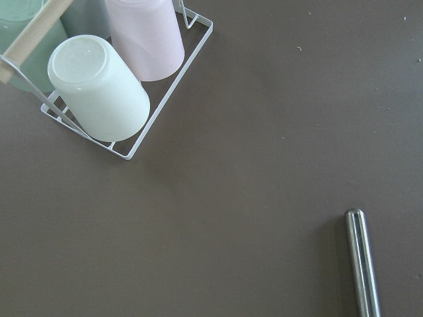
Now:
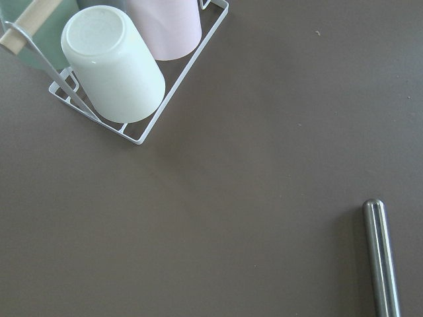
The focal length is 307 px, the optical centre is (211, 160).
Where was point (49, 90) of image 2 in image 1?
[41, 109]
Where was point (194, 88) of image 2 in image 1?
[181, 104]
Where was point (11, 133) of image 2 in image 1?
[5, 151]
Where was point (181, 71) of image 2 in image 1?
[167, 90]
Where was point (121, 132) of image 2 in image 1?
[110, 148]
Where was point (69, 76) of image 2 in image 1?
[59, 97]
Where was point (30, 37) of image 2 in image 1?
[18, 67]
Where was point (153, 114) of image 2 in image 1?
[139, 131]
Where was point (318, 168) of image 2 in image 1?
[301, 179]
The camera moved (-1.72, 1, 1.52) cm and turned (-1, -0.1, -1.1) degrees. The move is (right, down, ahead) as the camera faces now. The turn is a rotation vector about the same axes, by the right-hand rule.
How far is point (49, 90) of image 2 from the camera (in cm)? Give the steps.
Same point in image 1: (41, 109)
Lens distortion: small
With the camera's turn undone = (41, 109) rotated by (1, 0.1, 1.1) degrees = (42, 100)
Parallax in y = 100 - 90 = 10 px
Pixels from centre = 100 - 160 = -60 px
Depth = (focal length * move down - pixels from centre * move ahead) / parallax = (307 * 1 - (-60) * 1.52) / 10 = (307 - (-91.2)) / 10 = 398.2 / 10 = 39.8 cm
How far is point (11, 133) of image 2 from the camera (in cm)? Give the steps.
Same point in image 1: (5, 151)
Lens distortion: small
With the camera's turn undone = (5, 151) rotated by (1, 0.1, 1.1) degrees = (6, 142)
Parallax in y = 142 - 133 = 9 px, too small to triangulate
Estimated depth: about 38.2 cm
